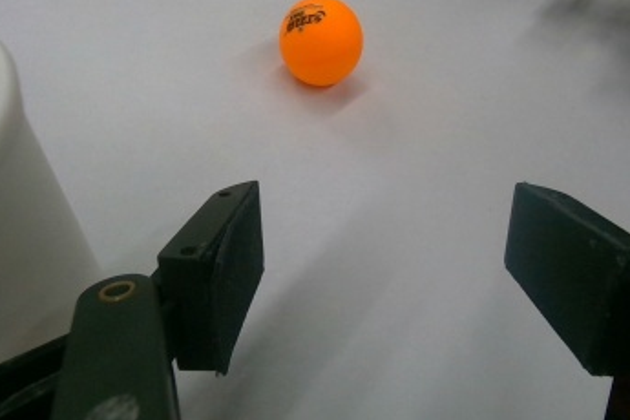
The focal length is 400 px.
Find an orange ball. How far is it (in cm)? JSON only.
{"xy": [320, 35], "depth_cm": 17.2}
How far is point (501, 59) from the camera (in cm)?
25.4
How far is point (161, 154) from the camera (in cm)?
16.0
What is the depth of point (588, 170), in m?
0.21
